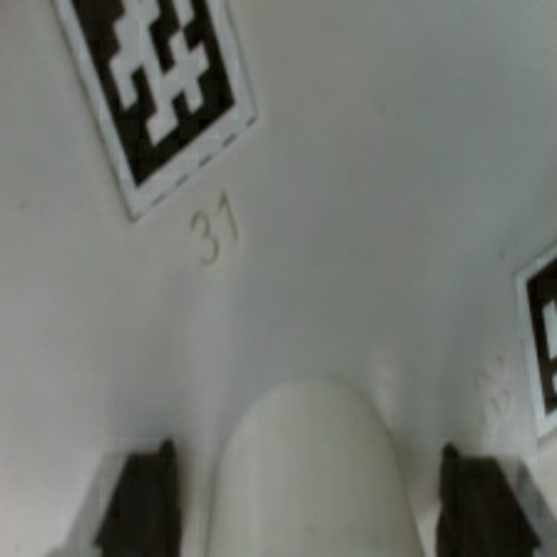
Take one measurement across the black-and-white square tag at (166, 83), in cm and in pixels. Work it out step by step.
True span ≈ 2.4 cm
Edges: (96, 109), (238, 58)
Span in the image = √((238 - 96)² + (109 - 58)²) = 151 px
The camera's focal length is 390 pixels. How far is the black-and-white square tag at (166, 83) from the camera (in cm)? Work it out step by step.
Distance from the camera = focal length × true span / span in the image = 390 × 2.4 / 151 = 6.2 cm
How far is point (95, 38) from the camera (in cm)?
6.4
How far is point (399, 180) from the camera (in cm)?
7.2
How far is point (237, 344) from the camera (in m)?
0.076
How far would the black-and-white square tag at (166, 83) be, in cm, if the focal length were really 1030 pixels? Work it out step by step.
Distance from the camera = focal length × true span / span in the image = 1030 × 2.4 / 151 = 16.4 cm
